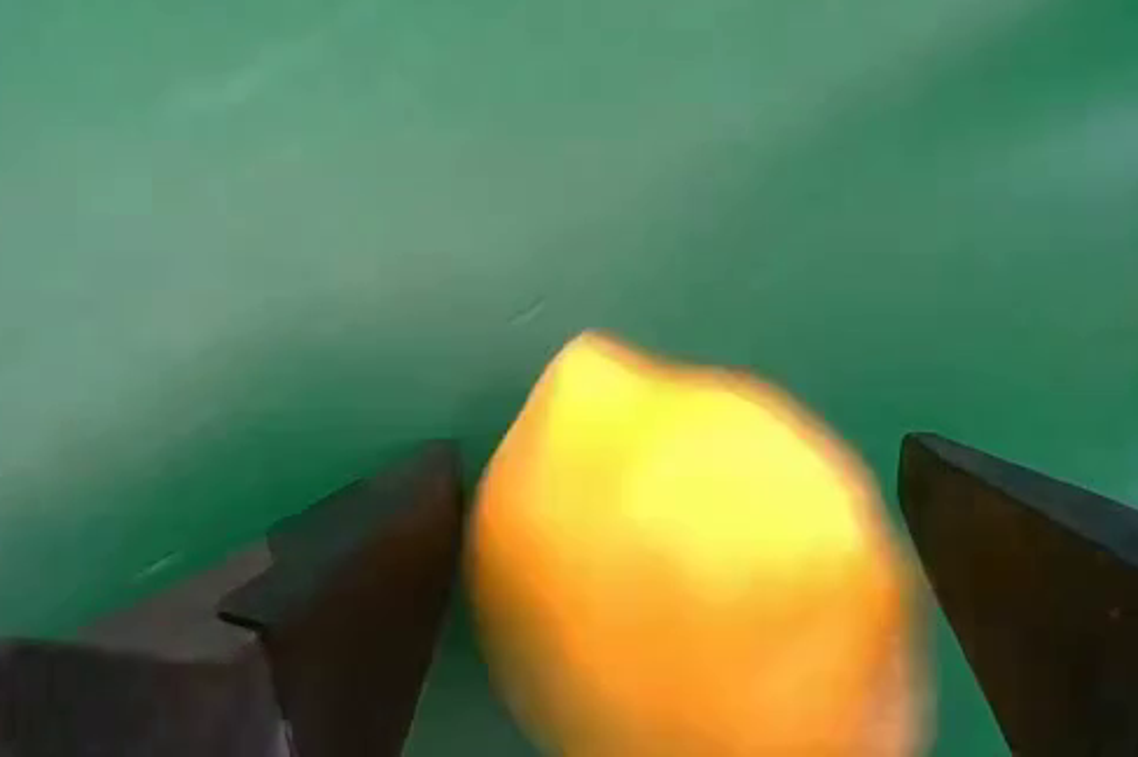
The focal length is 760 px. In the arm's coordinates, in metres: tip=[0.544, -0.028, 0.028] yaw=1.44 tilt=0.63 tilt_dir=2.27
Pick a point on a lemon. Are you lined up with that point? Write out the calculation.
Lemon: pixel (685, 559)
Where the gripper would land if lowered straight down: (677, 475)
Offset right in the image ≈ -0.008 m
Offset up in the image ≈ -0.008 m
Image right, in the arm's axes = (cos(yaw), sin(yaw)) = (cos(1.44), sin(1.44)) = (0.130, 0.991)
Image up, in the arm's axes = (-sin(yaw), cos(yaw)) = (-0.991, 0.130)
Move = offset right * image right + offset up * image up = -0.008 * (0.130, 0.991) + (-0.008) * (-0.991, 0.130) = (0.007, -0.009) m
New position = tip + move = (0.544, -0.028) + (0.007, -0.009) = (0.551, -0.037) m
Length of the move = sqrt(0.007^2 + (-0.009)^2) = 0.011 m
Lined up (within 0.02 m)? 0.011 < 0.02, so yes
